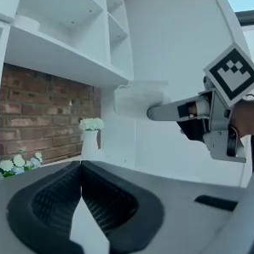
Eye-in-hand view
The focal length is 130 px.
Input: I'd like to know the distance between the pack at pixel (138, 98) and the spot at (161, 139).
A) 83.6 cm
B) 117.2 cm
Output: A
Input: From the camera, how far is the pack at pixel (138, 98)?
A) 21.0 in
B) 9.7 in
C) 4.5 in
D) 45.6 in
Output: B
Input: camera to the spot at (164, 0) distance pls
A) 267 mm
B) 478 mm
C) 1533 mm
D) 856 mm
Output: D
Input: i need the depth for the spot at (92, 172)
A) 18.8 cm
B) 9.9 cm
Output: B
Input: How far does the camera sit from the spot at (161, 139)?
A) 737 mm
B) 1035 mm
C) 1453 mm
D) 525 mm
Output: B
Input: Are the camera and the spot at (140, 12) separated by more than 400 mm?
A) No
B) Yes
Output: B
